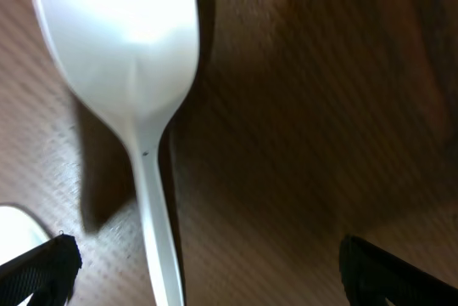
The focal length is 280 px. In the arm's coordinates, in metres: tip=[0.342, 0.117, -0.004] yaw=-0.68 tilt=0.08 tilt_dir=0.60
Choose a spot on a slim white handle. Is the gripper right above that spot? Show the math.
Slim white handle: at (163, 263)
Where the gripper would land: (202, 233)
Gap right in the image ≈ -0.015 m
Gap up in the image ≈ -0.015 m
Image right, in the arm's axes = (cos(yaw), sin(yaw)) = (cos(-0.68), sin(-0.68)) = (0.778, -0.629)
Image up, in the arm's axes = (-sin(yaw), cos(yaw)) = (0.629, 0.778)
Move = gap right · image right + gap up · image up = -0.015 · (0.778, -0.629) + (-0.015) · (0.629, 0.778) = (-0.021, -0.002) m
Goal = tip + move = (0.342, 0.117) + (-0.021, -0.002) = (0.321, 0.115) m
Distance to move = √((-0.021)² + (-0.002)²) = 0.021 m
Lined up (within 0.02 m)? 0.021 ≥ 0.02, so no
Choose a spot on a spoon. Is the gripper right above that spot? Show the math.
Spoon: at (123, 42)
Where the gripper would land: (202, 233)
Gap right in the image ≈ -0.021 m
Gap up in the image ≈ 0.066 m
Image right, in the arm's axes = (cos(yaw), sin(yaw)) = (cos(-0.68), sin(-0.68)) = (0.778, -0.629)
Image up, in the arm's axes = (-sin(yaw), cos(yaw)) = (0.629, 0.778)
Move = gap right · image right + gap up · image up = -0.021 · (0.778, -0.629) + 0.066 · (0.629, 0.778) = (0.025, 0.065) m
Goal = tip + move = (0.342, 0.117) + (0.025, 0.065) = (0.367, 0.182) m
Distance to move = √(0.025² + 0.065²) = 0.070 m
Lined up (within 0.02 m)? 0.070 ≥ 0.02, so no
